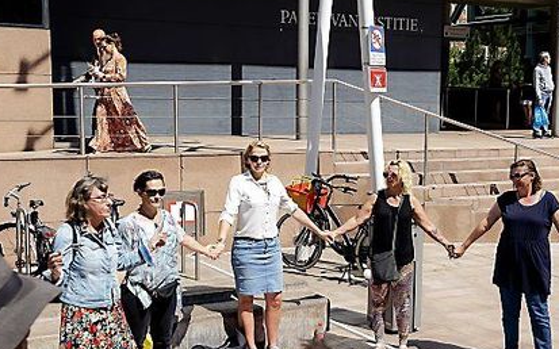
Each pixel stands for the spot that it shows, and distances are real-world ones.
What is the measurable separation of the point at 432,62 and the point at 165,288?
1625cm

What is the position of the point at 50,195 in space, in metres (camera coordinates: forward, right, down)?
(12.54, -2.94, 0.29)

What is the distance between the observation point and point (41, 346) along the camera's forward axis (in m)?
7.42

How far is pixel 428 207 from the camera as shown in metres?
14.5

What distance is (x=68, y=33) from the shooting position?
17.9 meters

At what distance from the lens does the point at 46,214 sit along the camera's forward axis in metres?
12.5

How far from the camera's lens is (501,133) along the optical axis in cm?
2300

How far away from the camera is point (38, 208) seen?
11.7 meters

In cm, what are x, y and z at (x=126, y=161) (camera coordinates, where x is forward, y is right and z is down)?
(1293, -203, -15)

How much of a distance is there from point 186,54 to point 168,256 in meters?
12.3

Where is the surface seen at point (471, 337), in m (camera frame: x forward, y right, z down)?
(9.23, 1.93, 1.64)

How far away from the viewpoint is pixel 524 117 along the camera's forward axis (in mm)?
28177

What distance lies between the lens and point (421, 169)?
15.7 meters

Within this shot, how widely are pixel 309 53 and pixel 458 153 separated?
500cm

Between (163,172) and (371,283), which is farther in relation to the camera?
(163,172)

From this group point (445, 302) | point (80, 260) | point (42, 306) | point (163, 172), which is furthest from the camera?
point (163, 172)

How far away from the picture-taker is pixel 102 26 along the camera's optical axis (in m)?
18.3

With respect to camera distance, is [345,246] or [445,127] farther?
[445,127]

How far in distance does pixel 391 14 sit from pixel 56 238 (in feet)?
54.1

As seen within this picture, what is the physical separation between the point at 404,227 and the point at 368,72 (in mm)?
2277

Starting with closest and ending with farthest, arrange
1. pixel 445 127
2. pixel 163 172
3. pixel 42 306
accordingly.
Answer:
pixel 42 306
pixel 163 172
pixel 445 127

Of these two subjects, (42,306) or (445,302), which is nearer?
(42,306)

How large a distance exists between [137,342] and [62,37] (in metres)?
11.6
